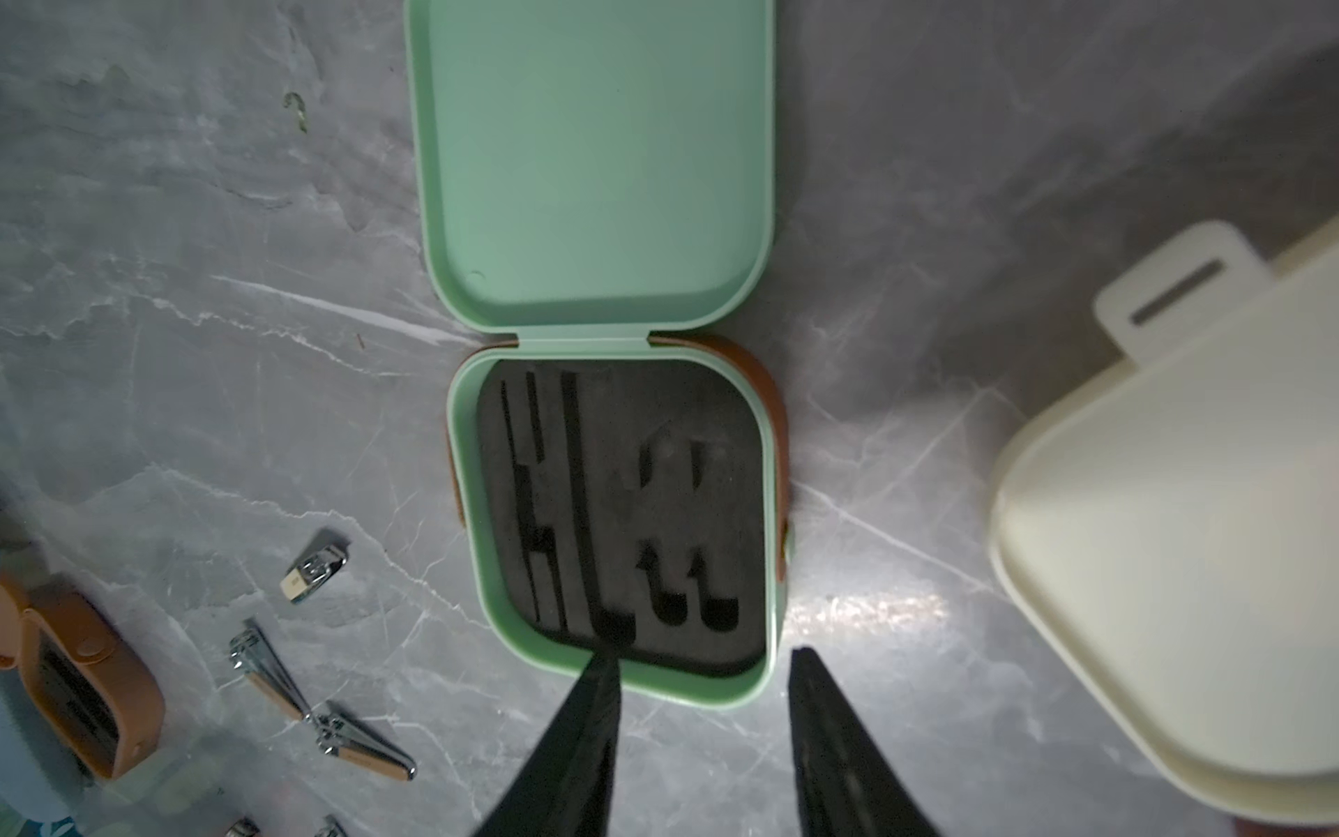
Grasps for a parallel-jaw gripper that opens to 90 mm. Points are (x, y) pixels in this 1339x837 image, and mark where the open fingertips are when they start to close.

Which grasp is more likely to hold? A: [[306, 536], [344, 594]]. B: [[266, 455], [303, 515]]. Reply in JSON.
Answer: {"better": "A", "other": "misses"}

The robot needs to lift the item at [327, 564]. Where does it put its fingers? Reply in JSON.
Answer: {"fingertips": [[302, 543], [333, 597]]}

